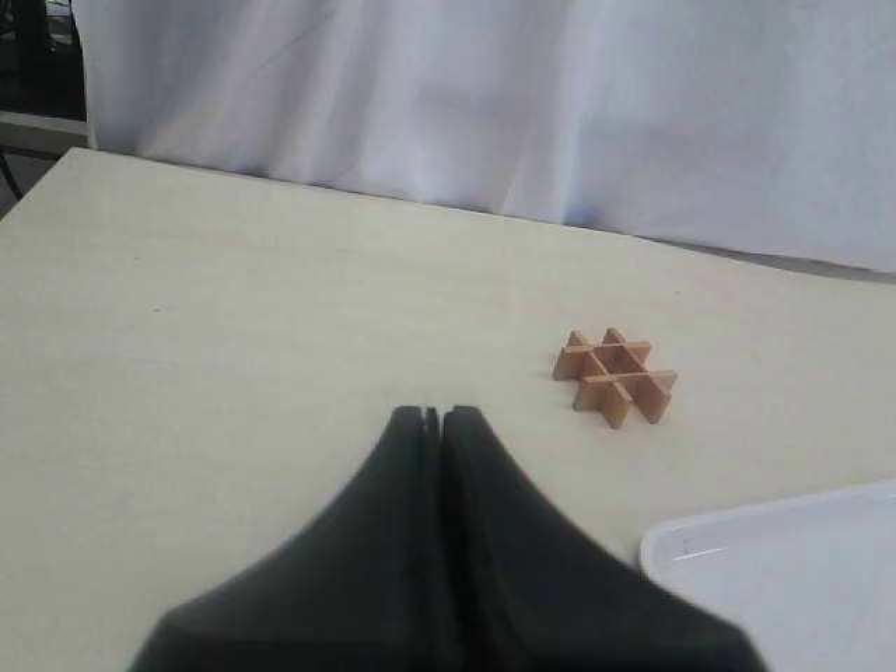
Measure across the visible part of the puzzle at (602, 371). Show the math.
True size ≈ 7.6 cm
Edge pixels: (561, 351), (668, 403)
Apparent size = sqrt((668 - 561)^2 + (403 - 351)^2) = 119 px
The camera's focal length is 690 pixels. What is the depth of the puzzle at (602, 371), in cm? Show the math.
Depth = focal length * true size / apparent size = 690 * 7.6 / 119 = 44.1 cm
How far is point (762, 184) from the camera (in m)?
0.68
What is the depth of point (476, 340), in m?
0.49
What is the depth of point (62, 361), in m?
0.39
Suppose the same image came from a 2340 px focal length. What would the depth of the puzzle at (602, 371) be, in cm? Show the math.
Depth = focal length * true size / apparent size = 2340 * 7.6 / 119 = 149.4 cm
